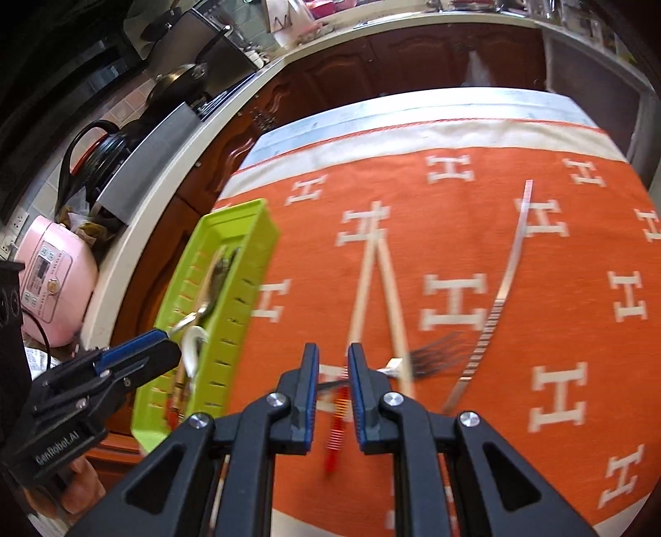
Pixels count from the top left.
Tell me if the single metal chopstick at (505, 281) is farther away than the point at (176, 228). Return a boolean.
False

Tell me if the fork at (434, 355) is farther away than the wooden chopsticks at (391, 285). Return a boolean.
False

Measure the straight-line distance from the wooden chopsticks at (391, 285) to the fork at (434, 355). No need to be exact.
7 cm.

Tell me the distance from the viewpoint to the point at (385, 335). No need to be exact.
18 cm.

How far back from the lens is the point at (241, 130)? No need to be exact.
58 cm.

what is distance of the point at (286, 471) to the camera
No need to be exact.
16 cm.

